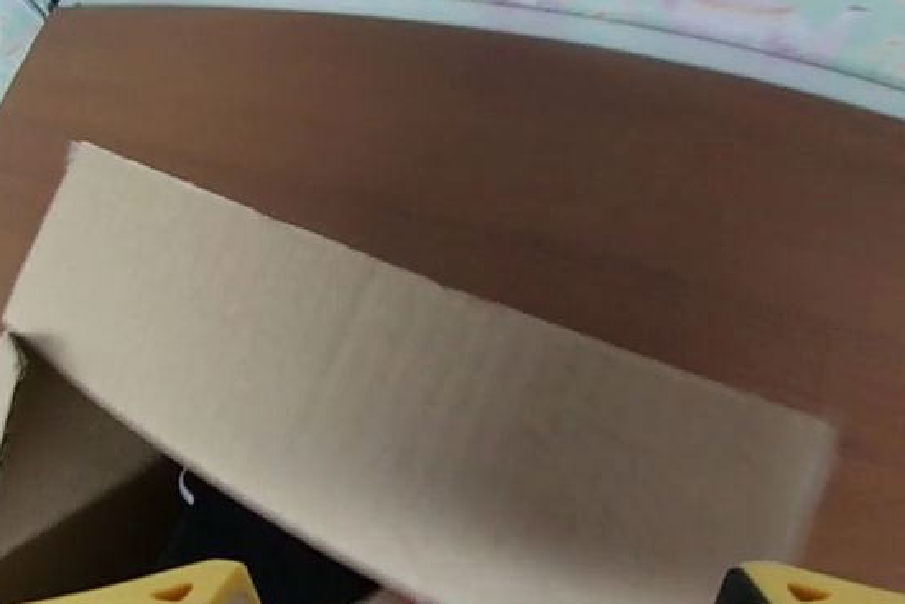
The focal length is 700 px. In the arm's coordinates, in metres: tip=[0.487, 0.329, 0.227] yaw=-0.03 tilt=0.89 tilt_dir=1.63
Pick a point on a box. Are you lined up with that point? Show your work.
Box: at (530, 478)
Where the gripper would land if lowered straight down: (540, 571)
Offset right in the picture ≈ -0.002 m
Offset up in the picture ≈ 0.021 m
Picture right, in the arm's axes = (cos(yaw), sin(yaw)) = (cos(-0.03), sin(-0.03)) = (1.000, -0.030)
Picture up, in the arm's axes = (-sin(yaw), cos(yaw)) = (0.030, 1.000)
Move = offset right · picture right + offset up · picture up = -0.002 · (1.000, -0.030) + 0.021 · (0.030, 1.000) = (-0.001, 0.021) m
New position = tip + move = (0.487, 0.329) + (-0.001, 0.021) = (0.486, 0.350) m
Length of the move = √((-0.001)² + 0.021²) = 0.021 m
Lined up (within 0.02 m)? 0.021 ≥ 0.02, so no
